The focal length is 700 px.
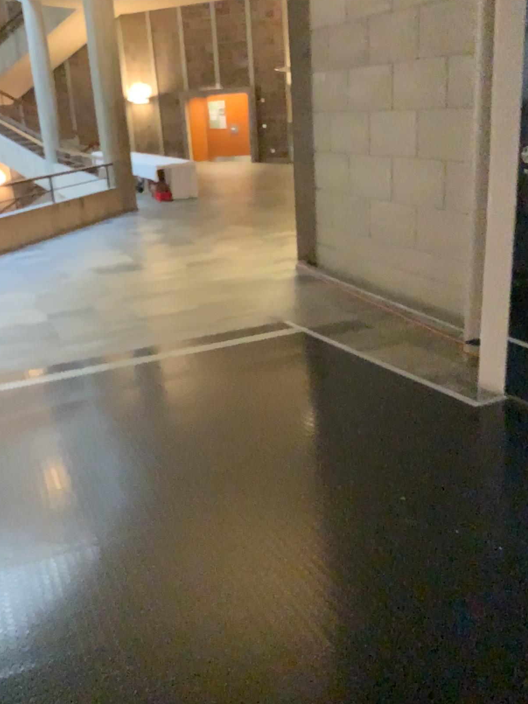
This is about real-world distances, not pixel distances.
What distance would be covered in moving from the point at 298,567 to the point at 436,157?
314cm

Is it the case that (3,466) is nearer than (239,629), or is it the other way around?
(239,629)

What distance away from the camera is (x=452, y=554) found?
2.53m

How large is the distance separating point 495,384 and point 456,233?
1152 millimetres

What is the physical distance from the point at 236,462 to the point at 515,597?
1476mm

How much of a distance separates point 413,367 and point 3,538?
272cm

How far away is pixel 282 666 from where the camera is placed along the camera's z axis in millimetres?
2063

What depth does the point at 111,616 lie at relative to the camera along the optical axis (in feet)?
7.69

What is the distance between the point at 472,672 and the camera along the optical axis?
1.99 metres

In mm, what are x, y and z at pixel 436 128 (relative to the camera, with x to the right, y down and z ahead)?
(1123, -1458, 4608)

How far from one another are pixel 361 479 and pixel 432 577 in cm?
79

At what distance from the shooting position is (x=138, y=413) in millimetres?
4134

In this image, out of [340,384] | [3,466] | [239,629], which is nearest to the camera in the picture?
[239,629]

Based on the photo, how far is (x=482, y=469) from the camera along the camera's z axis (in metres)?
3.14

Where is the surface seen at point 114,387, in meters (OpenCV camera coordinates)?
(-0.98, 0.23, 4.63)

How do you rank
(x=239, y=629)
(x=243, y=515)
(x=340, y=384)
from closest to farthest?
(x=239, y=629) → (x=243, y=515) → (x=340, y=384)

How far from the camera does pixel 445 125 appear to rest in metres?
4.53

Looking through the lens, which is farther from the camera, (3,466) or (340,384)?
(340,384)

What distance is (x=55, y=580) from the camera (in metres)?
2.57

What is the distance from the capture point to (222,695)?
1.97 metres

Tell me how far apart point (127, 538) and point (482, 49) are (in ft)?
10.4

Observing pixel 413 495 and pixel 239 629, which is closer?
pixel 239 629

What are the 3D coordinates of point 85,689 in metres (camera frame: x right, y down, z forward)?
(-0.52, 0.98, 2.03)
